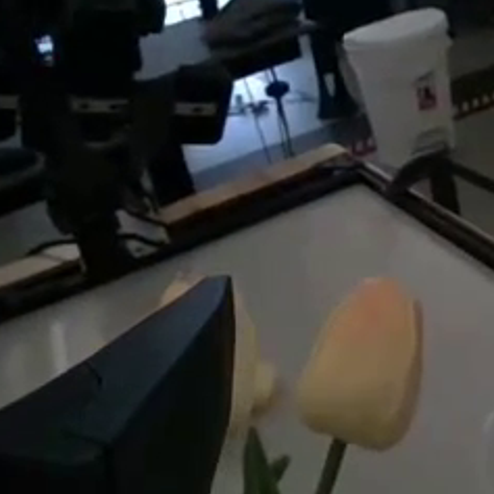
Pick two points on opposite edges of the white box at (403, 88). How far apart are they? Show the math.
True size ≈ 39.9 cm
Endpoints: (361, 102), (449, 74)
Size in pixels = √((449 - 361)² + (102 - 74)²) = 92 px
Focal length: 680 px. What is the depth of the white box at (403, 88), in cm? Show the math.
Depth = focal length · true size / size in pixels = 680 · 39.9 / 92 = 294.9 cm
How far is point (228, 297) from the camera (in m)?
0.099
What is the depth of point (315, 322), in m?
0.695
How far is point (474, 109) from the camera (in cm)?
351.7
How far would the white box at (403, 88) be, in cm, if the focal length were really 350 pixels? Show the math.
Depth = focal length · true size / size in pixels = 350 · 39.9 / 92 = 151.8 cm
